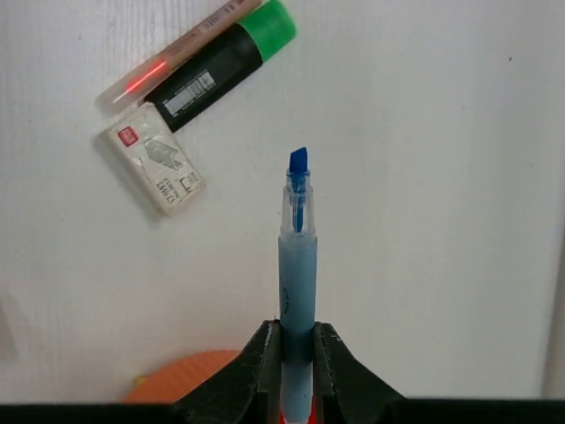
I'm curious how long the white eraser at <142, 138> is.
approximately 2.1 inches
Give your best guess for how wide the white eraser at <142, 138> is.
approximately 1.2 inches
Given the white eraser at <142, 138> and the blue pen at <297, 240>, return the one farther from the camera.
the white eraser
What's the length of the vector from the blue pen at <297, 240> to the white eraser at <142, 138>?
approximately 6.0 inches
